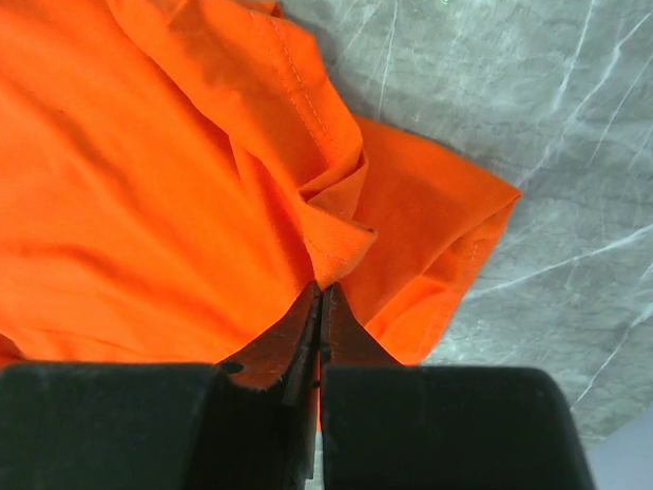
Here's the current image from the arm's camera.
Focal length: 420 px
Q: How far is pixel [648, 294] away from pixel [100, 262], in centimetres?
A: Roughly 31.1cm in a straight line.
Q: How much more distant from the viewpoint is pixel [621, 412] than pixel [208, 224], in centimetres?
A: Roughly 4.2cm farther from the camera.
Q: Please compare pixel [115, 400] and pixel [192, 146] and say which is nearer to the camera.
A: Pixel [115, 400] is the nearer one.
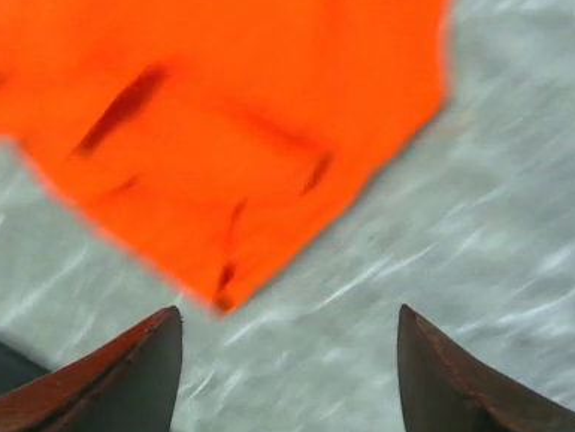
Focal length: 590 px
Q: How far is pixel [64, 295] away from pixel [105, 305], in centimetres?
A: Roughly 2.6cm in a straight line.
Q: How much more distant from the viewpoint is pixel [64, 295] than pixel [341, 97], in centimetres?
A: Roughly 7.9cm farther from the camera.
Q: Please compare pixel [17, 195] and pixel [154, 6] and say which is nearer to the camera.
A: Pixel [154, 6] is the nearer one.
